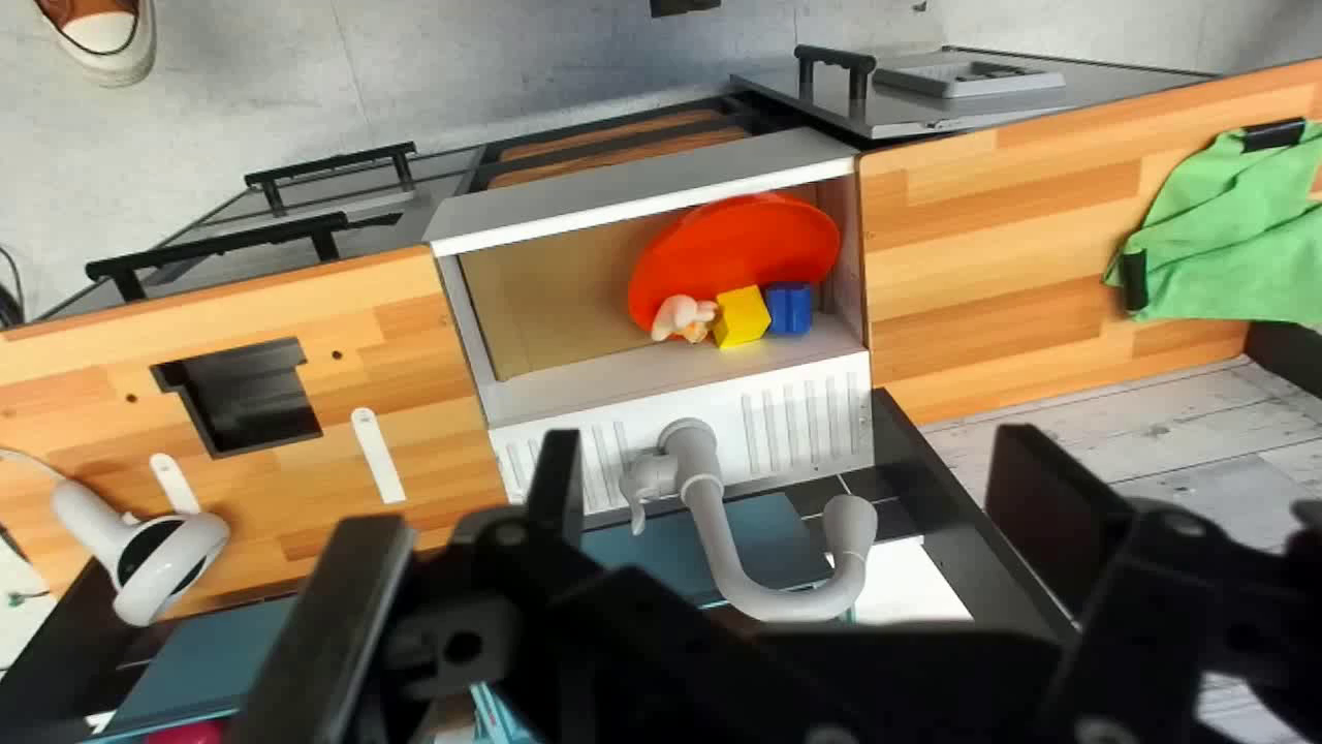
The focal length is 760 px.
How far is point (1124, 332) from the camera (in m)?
0.682
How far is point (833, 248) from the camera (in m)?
0.650
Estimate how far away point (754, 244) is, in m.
0.639
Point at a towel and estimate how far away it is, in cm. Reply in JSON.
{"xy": [1229, 243], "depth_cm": 64.8}
